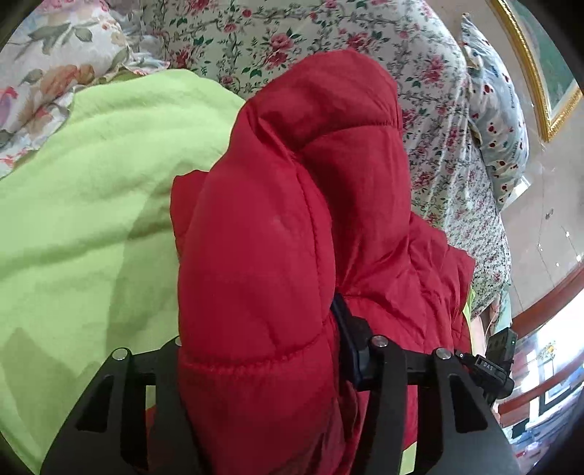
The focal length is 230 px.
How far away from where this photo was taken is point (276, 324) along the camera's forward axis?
2.56 inches

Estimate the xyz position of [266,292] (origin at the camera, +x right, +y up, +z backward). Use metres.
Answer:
(-0.005, -0.016, -0.067)

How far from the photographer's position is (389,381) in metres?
0.054

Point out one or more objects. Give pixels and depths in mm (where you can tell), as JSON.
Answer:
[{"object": "red quilted puffer jacket", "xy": [292, 219]}, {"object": "spotted pillow", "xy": [500, 128]}, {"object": "light green blanket", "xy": [91, 219], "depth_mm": 125}]

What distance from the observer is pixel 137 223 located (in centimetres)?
15.1

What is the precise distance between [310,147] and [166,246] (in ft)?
0.432

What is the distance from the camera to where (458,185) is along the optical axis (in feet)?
1.357

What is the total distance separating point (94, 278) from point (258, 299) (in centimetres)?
13.3

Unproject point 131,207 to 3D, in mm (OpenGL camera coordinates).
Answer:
(-120, 26, -151)

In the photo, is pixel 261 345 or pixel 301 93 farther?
pixel 301 93

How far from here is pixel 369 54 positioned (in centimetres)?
21.5

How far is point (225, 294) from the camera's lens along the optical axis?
64mm

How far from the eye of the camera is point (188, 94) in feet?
0.694

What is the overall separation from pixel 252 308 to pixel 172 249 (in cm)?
12.9

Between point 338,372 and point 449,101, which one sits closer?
point 338,372

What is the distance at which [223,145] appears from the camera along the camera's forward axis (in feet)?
0.732

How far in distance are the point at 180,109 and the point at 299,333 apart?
0.822 ft

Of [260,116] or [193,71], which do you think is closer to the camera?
[260,116]
